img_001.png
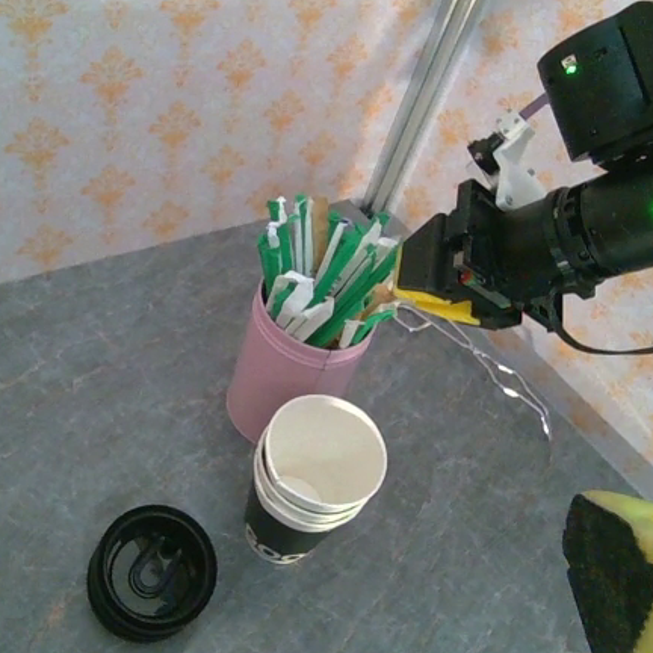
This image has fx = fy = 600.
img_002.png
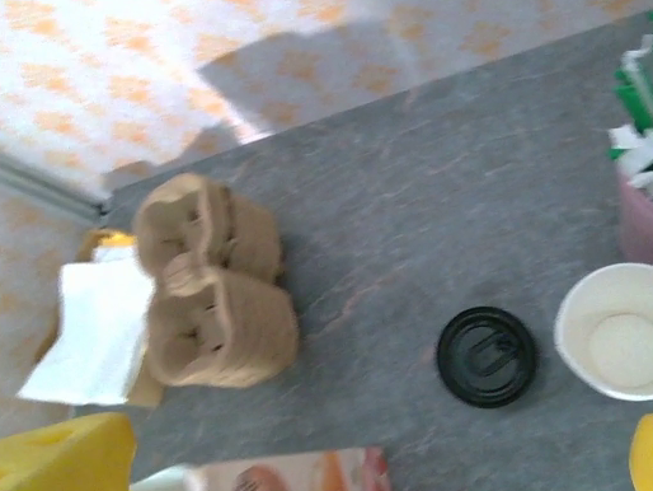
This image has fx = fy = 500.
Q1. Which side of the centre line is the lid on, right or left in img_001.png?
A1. left

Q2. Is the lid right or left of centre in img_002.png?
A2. right

